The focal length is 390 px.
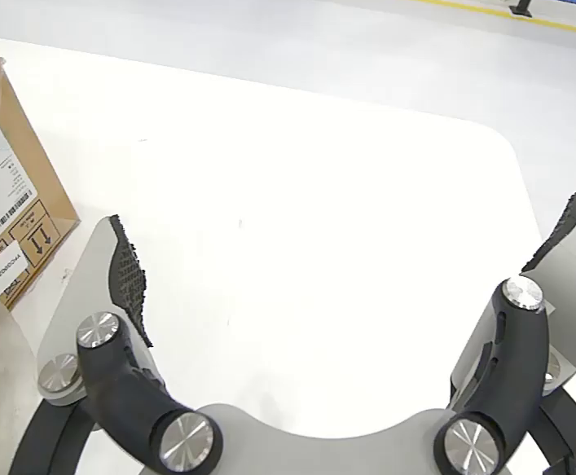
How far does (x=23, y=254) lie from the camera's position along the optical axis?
33.5cm

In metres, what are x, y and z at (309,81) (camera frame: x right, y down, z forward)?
(0.056, -0.676, 1.706)

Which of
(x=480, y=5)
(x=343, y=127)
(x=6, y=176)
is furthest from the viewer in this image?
(x=480, y=5)

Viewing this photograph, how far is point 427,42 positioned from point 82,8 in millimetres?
1797

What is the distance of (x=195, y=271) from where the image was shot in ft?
1.18

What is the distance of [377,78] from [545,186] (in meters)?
0.89

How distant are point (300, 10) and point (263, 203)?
2138 mm

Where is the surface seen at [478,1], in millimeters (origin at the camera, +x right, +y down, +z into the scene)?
(1285, -1627, 2422)

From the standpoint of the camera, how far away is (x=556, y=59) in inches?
79.99

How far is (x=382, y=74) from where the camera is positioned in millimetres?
1789

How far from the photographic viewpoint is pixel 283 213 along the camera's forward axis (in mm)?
397

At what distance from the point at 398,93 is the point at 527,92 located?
2.406 ft

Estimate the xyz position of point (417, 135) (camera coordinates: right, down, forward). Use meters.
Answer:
(0.153, -0.122, 0.475)

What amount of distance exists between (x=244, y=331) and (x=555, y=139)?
1805 millimetres

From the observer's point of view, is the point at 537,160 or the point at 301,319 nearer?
the point at 301,319

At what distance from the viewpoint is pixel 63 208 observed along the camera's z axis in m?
0.36

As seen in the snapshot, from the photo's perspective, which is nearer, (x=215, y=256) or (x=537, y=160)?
(x=215, y=256)

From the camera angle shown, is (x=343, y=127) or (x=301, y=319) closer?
(x=301, y=319)

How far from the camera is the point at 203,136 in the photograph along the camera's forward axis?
454mm

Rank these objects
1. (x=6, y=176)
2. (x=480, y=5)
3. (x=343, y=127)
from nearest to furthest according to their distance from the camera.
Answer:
(x=6, y=176) < (x=343, y=127) < (x=480, y=5)

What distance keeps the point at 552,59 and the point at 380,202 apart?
7.832 feet

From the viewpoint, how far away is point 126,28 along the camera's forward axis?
1.89 meters

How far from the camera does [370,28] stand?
2.06 meters
